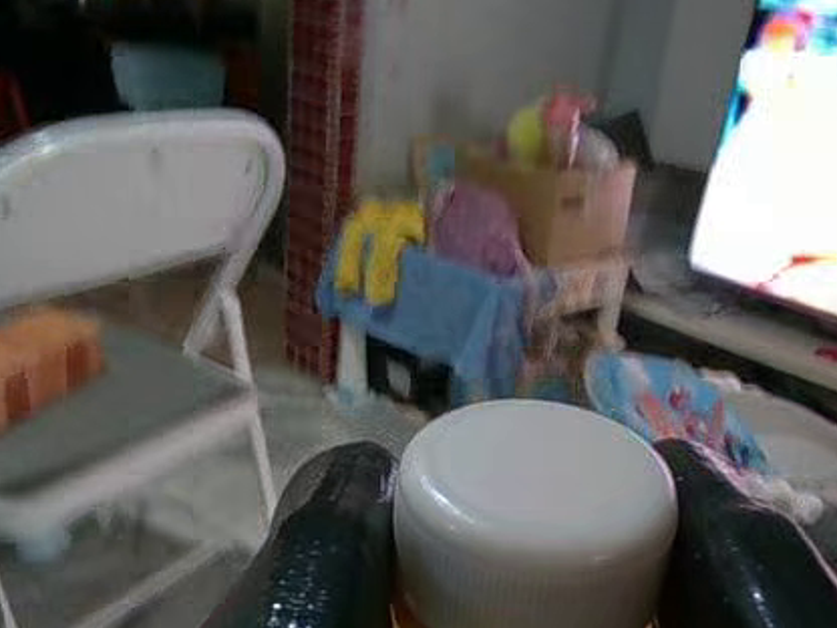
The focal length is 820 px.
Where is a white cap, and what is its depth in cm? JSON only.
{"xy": [538, 512], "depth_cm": 7.5}
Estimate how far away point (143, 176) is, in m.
0.802
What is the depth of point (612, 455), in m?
0.084
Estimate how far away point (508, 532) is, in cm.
7.3
